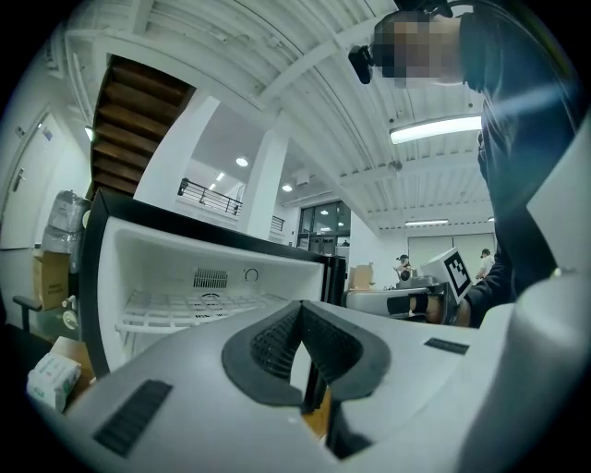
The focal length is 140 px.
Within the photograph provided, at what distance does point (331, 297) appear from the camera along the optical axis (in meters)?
0.323

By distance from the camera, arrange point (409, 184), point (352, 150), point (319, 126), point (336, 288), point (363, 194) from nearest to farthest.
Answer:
point (336, 288) → point (319, 126) → point (352, 150) → point (409, 184) → point (363, 194)

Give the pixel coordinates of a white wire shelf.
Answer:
(195, 309)

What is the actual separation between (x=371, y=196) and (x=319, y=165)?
1.750 metres

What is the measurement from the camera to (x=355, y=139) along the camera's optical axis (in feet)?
5.356

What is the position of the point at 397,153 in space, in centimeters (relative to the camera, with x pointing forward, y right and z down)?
(164.7, 149.4, -121.9)

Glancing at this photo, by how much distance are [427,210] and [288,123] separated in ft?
12.822

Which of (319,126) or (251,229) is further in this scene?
(319,126)

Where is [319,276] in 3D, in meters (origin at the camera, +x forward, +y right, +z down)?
(0.336, 0.056, 0.103)

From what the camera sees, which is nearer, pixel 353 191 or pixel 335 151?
pixel 335 151

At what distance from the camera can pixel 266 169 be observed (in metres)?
1.203

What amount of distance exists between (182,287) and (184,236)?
23.9cm

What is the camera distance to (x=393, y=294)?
0.138 meters

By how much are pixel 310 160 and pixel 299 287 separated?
1966 mm

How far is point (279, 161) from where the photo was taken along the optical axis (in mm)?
1326

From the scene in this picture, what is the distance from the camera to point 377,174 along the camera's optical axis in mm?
2095

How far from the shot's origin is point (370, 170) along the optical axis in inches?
85.86

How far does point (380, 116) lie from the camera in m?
1.185
